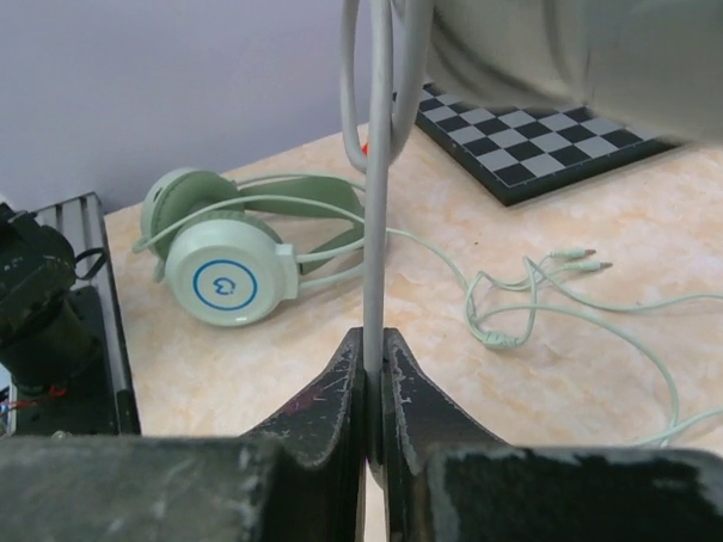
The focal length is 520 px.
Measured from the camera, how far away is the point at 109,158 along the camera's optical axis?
2.220 ft

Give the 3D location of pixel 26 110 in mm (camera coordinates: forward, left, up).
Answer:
(610, 383, 185)

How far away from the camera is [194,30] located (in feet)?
2.070

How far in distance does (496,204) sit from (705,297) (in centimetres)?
21.8

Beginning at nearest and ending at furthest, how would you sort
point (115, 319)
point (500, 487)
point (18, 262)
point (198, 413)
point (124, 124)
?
point (500, 487), point (18, 262), point (198, 413), point (115, 319), point (124, 124)

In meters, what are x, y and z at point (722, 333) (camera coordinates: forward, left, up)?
(0.383, -0.281, -0.049)

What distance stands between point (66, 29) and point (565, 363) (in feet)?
2.027

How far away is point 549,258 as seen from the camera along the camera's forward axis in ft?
1.562

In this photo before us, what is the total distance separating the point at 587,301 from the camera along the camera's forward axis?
16.83 inches

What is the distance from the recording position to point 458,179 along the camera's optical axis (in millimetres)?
597

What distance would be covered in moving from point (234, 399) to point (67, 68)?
44.9 cm

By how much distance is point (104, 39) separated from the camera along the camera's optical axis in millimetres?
601

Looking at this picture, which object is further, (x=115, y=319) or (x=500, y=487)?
(x=115, y=319)

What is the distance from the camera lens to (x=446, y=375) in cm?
39.8

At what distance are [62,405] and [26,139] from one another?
36.9 centimetres

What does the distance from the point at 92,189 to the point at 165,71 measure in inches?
7.23

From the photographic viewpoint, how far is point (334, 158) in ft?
2.216

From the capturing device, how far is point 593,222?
503 millimetres

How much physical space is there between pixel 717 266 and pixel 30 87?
735mm

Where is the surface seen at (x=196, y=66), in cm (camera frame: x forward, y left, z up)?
(65.5, 20.5, 25.6)

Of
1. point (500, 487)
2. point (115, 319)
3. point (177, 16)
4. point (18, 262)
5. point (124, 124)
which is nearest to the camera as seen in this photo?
point (500, 487)

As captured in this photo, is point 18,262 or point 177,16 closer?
point 18,262
